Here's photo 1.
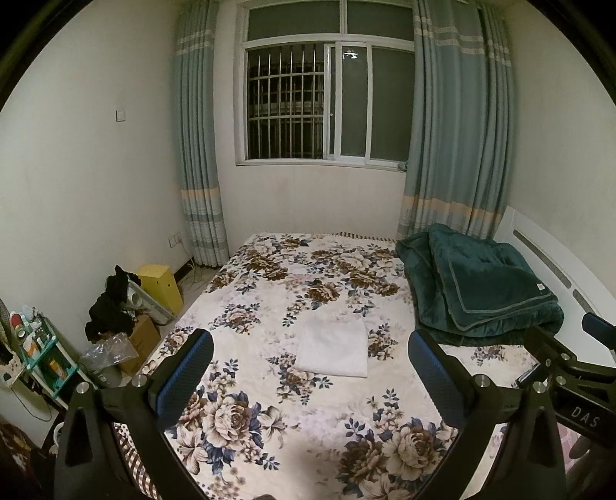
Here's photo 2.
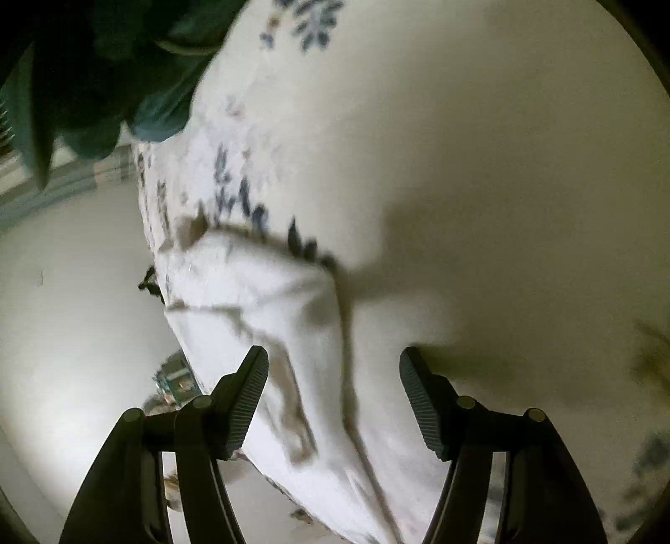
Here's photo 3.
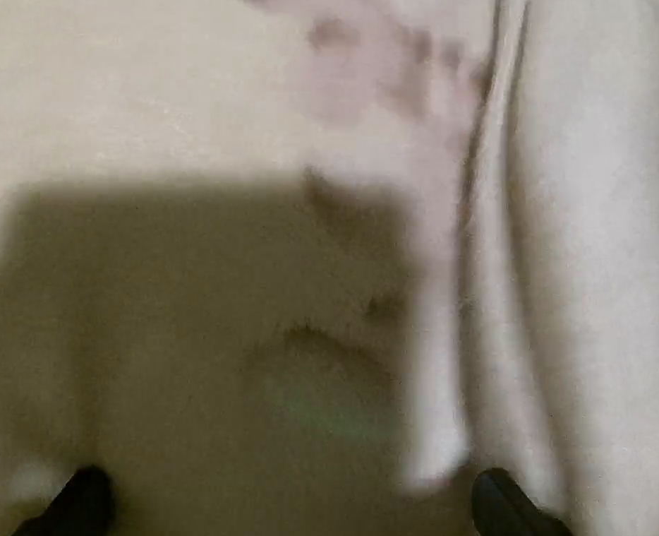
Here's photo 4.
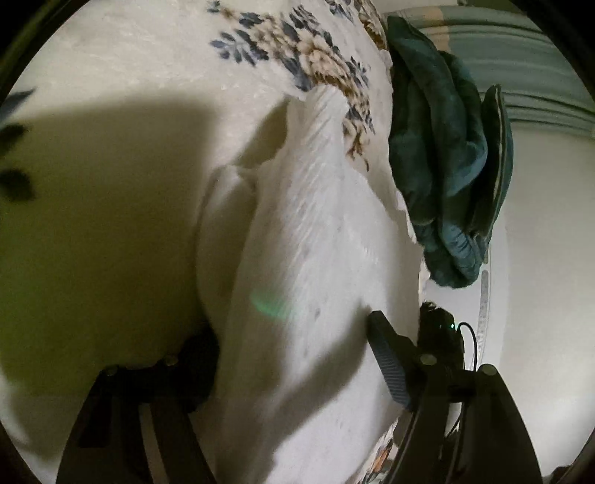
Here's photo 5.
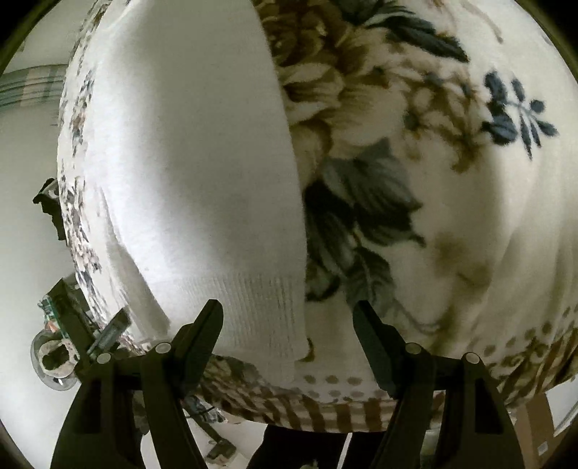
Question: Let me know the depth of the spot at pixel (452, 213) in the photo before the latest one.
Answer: approx. 14.6 in

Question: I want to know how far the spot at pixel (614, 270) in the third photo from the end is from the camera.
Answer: approx. 3.9 in

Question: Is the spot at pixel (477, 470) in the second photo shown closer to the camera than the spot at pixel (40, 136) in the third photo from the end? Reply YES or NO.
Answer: YES

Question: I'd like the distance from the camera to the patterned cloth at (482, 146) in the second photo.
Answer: approx. 3.1 in

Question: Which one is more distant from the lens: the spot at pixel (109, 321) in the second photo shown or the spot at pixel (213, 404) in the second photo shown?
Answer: the spot at pixel (109, 321) in the second photo shown

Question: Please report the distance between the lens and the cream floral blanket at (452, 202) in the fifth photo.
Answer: approx. 3.6 in

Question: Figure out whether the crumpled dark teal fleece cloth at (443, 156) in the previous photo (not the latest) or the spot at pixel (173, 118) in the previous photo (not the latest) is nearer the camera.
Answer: the spot at pixel (173, 118) in the previous photo (not the latest)

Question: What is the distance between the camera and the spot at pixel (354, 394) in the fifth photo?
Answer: approx. 6.1 in

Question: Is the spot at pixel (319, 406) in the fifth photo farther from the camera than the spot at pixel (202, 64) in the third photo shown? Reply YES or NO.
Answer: YES

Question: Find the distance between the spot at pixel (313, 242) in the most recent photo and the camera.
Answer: approx. 5.1 in

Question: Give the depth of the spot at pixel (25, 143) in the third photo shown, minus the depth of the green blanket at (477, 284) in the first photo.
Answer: -25.7 in

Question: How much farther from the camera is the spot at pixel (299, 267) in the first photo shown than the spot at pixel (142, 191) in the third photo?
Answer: 46.8 in

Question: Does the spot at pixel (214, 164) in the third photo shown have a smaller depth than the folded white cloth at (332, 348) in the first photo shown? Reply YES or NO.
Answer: YES

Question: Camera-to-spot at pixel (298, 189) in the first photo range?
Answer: approx. 67.6 in

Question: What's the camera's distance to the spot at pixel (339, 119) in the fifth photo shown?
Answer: approx. 4.0 in

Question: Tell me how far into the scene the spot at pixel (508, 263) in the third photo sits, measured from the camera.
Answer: approx. 4.0 in

